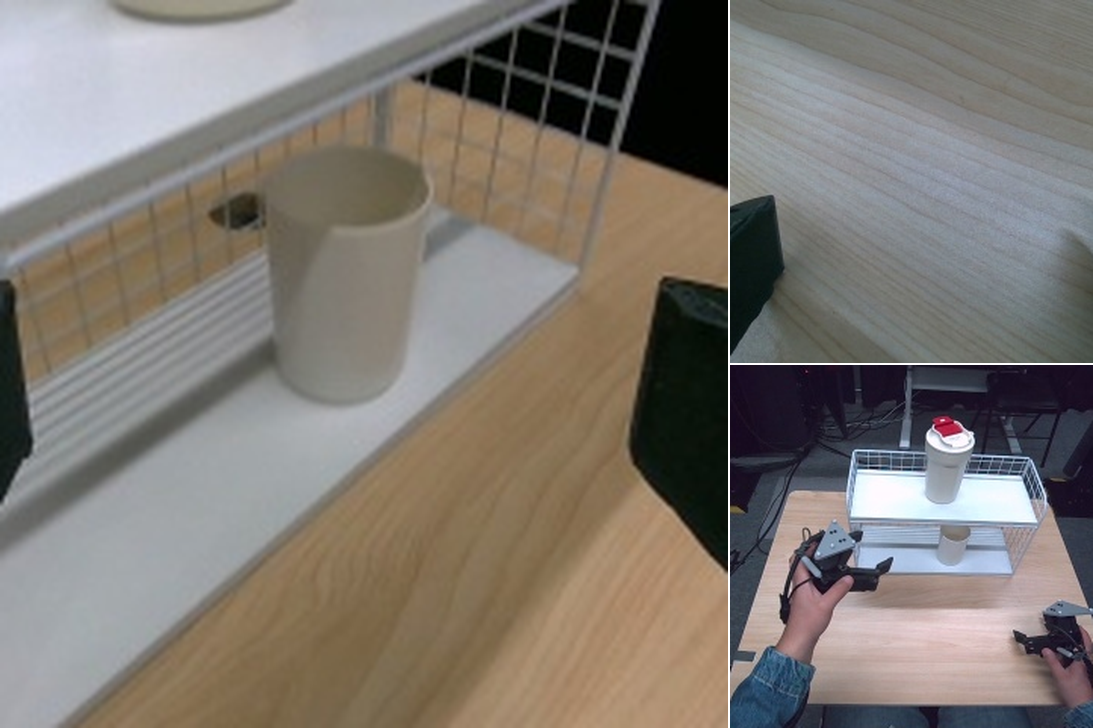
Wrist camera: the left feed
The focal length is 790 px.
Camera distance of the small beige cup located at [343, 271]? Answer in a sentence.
I'd estimate 0.326 meters.

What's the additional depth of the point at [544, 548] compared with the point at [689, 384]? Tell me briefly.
Around 0.262 meters deeper.

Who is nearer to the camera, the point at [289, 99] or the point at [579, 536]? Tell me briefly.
the point at [289, 99]

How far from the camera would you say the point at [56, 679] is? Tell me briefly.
Depth: 0.276 meters.

